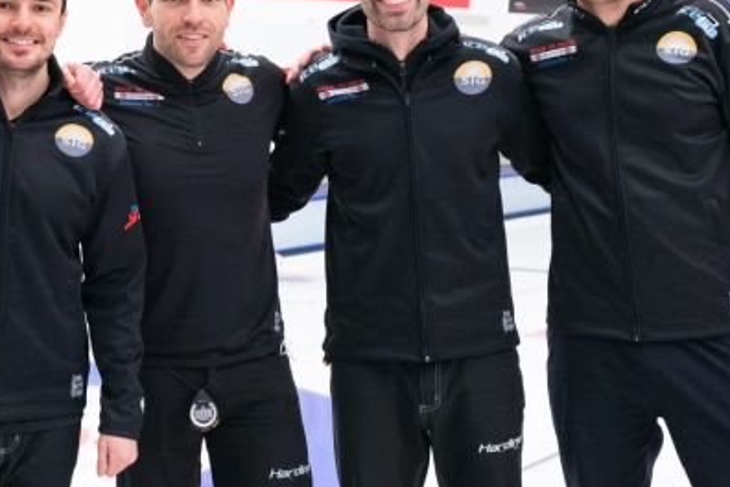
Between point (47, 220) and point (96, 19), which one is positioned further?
point (96, 19)

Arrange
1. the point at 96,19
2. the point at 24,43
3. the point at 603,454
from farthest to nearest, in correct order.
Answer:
the point at 96,19 → the point at 603,454 → the point at 24,43

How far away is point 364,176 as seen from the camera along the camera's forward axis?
8.57 feet

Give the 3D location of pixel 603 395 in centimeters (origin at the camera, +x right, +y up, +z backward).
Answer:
(47, -30, -271)

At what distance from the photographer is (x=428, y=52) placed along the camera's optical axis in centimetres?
262

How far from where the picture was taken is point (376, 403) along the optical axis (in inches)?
103

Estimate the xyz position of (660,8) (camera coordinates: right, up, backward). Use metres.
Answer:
(0.59, 0.47, -2.69)

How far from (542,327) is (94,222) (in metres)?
4.92

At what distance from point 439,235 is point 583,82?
1.43 ft

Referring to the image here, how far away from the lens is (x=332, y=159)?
8.70 feet

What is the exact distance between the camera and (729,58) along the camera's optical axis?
8.76ft

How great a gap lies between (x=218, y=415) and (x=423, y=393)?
390 mm

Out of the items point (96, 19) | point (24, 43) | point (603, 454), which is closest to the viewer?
point (24, 43)

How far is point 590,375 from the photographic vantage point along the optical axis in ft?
8.90

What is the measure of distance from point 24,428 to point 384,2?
102 centimetres

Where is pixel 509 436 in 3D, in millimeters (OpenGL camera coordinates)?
(274, -364, -2613)

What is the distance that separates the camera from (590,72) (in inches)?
106

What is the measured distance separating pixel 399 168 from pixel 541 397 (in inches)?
132

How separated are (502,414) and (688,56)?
784mm

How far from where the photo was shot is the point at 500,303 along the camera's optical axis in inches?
105

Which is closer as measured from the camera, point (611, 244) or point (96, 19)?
point (611, 244)

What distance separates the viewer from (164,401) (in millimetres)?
2518
